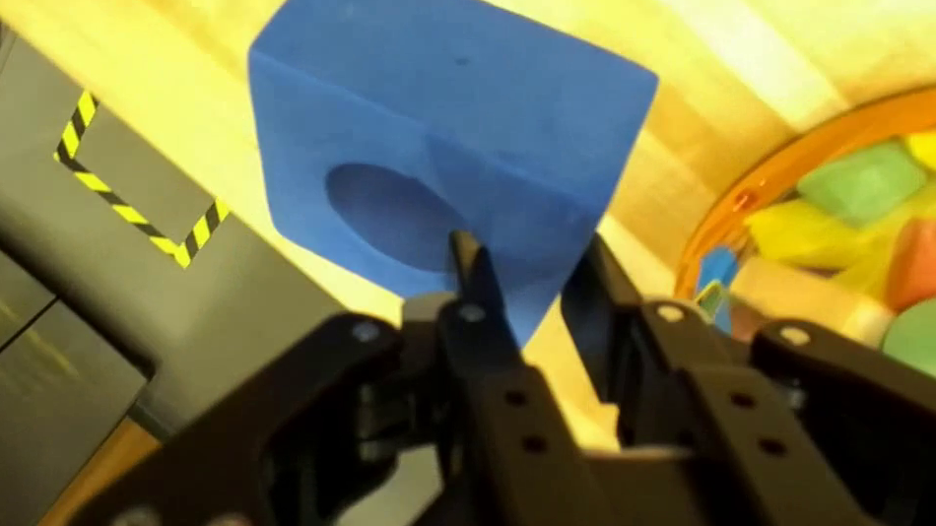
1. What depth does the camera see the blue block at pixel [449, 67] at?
Close to 5.9 in.
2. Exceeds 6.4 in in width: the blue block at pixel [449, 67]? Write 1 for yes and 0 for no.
0
